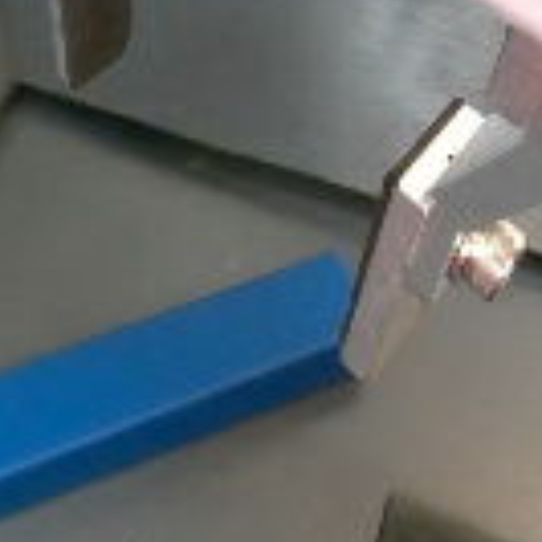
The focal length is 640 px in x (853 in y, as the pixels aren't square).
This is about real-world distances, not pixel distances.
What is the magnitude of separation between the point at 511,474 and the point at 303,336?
8.1cm

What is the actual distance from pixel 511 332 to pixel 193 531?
143mm

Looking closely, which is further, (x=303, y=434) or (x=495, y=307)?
(x=495, y=307)

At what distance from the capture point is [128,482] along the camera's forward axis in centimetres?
21.7

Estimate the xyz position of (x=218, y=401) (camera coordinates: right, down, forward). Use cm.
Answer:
(-1.8, 3.4, 21.9)

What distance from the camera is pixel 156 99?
30.2 centimetres

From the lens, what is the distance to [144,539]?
20.7 cm

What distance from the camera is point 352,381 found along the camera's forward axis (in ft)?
0.796

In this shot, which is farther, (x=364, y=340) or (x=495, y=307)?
(x=495, y=307)

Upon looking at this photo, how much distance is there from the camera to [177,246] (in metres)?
0.276

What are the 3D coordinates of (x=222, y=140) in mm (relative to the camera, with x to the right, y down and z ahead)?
(-23, -45, 298)

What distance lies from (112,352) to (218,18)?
0.449 ft

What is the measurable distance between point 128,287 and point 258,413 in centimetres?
6.9

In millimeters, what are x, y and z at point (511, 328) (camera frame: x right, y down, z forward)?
(95, 18, 272)

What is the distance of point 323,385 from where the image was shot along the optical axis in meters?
0.241

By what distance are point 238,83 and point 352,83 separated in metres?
0.051

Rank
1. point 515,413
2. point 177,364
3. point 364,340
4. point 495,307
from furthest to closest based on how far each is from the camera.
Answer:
1. point 495,307
2. point 515,413
3. point 177,364
4. point 364,340

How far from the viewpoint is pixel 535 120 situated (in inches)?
3.97

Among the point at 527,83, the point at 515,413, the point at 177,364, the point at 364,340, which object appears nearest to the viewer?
the point at 527,83

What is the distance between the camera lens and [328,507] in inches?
8.73

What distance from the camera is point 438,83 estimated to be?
0.285 meters

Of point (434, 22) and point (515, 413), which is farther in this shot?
point (434, 22)
